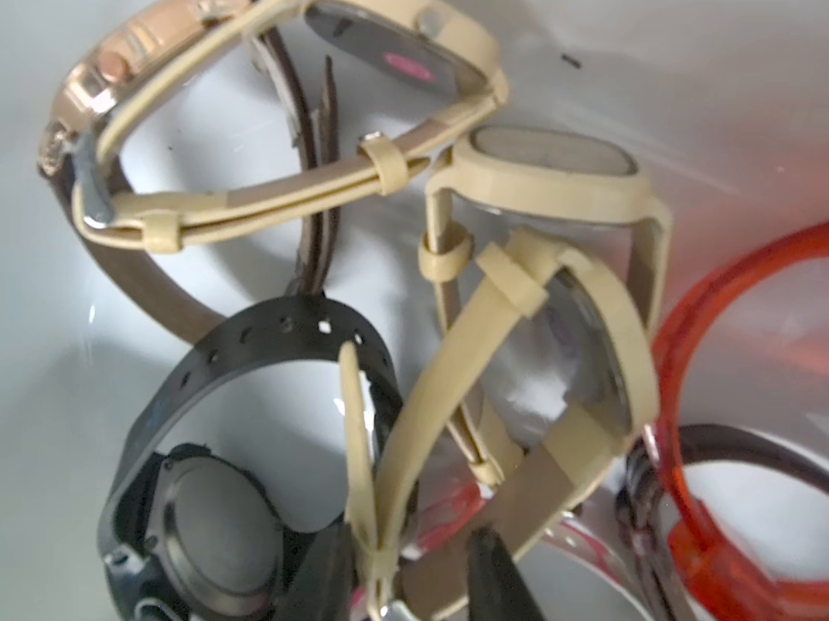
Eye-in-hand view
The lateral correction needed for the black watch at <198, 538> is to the left.
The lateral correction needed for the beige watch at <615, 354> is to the right.
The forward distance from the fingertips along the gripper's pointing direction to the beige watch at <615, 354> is 1.0 centimetres.
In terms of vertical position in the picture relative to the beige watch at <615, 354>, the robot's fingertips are further down.
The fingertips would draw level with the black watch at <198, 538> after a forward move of 1.3 centimetres.
